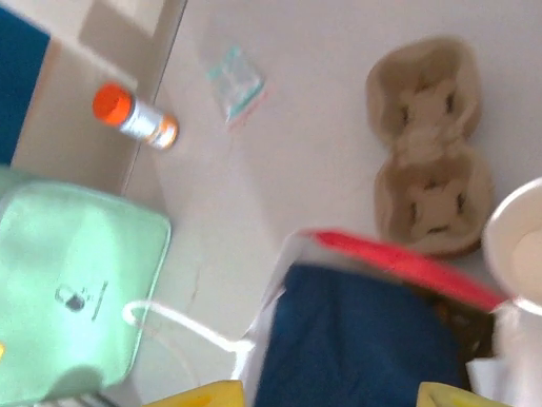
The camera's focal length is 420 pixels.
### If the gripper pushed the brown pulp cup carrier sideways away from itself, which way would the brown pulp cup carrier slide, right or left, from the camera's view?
right

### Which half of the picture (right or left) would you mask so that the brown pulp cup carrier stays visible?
left

